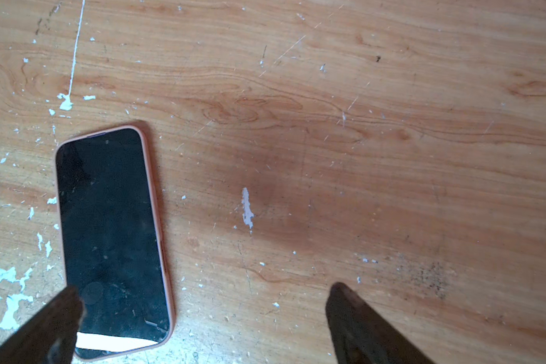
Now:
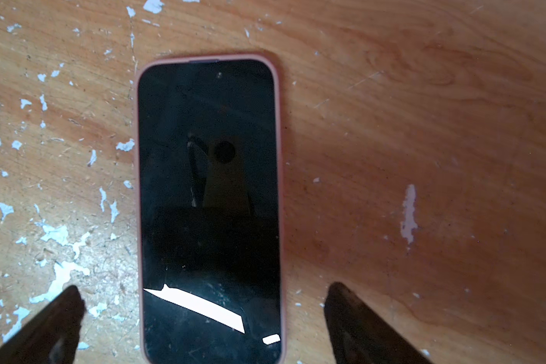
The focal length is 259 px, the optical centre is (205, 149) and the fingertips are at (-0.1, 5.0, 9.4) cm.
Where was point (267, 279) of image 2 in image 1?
[154, 272]
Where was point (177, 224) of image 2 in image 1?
[89, 246]
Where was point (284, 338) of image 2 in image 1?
[170, 314]
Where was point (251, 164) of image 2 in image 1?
[134, 195]
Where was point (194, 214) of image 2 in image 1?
[100, 236]
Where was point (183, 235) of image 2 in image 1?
[93, 253]
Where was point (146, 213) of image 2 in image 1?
[67, 244]
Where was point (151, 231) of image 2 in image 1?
[71, 256]
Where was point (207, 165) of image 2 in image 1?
[105, 202]
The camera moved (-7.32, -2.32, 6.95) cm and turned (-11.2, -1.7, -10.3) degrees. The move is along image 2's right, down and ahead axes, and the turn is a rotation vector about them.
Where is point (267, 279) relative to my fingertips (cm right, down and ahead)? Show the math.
In image 1: (154, 272)
Lens distortion: small
With the camera's turn undone = (154, 272) rotated by (11.2, 1.7, 10.3) degrees = (150, 205)
Disparity in x = 150 - 267 = -117 px
Pixels from centre = 150 - 205 = -55 px
Depth = (focal length × move right - pixels from centre × move ahead) / disparity = (259 × (-7.32) - (-55) × 6.95) / (-117) = (-1895.88 - (-382.25)) / (-117) = -1513.63 / (-117) = 12.9 cm
Right of the camera ≈ 3.1 cm
Down from the camera ≈ 6.1 cm
From the fingertips = (right, down, depth) - fingertips = (3.1, 6.1, 12.9) - (-0.1, 5.0, 9.4) = (3.2, 1.1, 3.5) cm
If I closed now, would that point be between the fingertips? no
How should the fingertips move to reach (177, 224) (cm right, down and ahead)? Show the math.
In image 1: (89, 246)
Lens distortion: small
With the camera's turn undone = (89, 246) rotated by (11.2, 1.7, 10.3) degrees = (93, 171)
Disparity in x = 93 - 177 = -84 px
Pixels from centre = 93 - 205 = -112 px
Depth = (focal length × move right - pixels from centre × move ahead) / disparity = (259 × (-7.32) - (-112) × 6.95) / (-84) = (-1895.88 - (-778.4)) / (-84) = -1117.48 / (-84) = 13.3 cm
Right of the camera ≈ -1.4 cm
Down from the camera ≈ 3.6 cm
From the fingertips = (right, down, depth) - fingertips = (-1.4, 3.6, 13.3) - (-0.1, 5.0, 9.4) = (-1.3, -1.4, 3.9) cm
If I closed now, would that point be between the fingertips? no
